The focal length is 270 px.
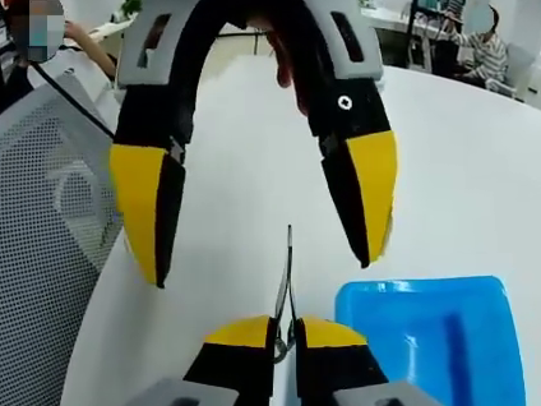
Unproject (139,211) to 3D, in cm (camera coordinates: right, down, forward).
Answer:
(-4.3, 0.3, 8.1)

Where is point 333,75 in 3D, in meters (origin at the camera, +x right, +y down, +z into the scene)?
(0.022, -0.046, 0.088)

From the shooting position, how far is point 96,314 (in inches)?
6.91

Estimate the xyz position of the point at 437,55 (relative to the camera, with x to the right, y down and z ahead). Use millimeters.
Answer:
(1321, -1191, 1627)

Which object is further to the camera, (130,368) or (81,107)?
(81,107)

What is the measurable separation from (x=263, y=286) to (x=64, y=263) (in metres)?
0.187

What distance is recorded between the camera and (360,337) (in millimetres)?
83

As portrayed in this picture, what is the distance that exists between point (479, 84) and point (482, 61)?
186 mm

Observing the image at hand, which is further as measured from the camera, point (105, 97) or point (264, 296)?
point (105, 97)

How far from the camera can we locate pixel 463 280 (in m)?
0.136

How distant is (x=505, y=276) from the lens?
0.182 metres

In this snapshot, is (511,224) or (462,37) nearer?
(511,224)

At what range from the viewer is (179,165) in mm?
92

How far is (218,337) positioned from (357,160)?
0.258 feet

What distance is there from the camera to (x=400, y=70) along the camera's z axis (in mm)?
561

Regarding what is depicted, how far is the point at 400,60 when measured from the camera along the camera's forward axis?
184.7cm

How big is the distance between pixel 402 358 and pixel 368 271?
0.078m

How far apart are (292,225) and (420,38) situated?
2.173m

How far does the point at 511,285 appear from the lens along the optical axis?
0.571 ft

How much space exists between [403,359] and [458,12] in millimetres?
2199

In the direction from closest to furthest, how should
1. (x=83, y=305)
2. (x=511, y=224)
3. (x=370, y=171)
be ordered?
(x=370, y=171) < (x=83, y=305) < (x=511, y=224)

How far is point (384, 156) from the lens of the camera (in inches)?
3.49

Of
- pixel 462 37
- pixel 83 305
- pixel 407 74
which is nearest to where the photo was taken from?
pixel 83 305
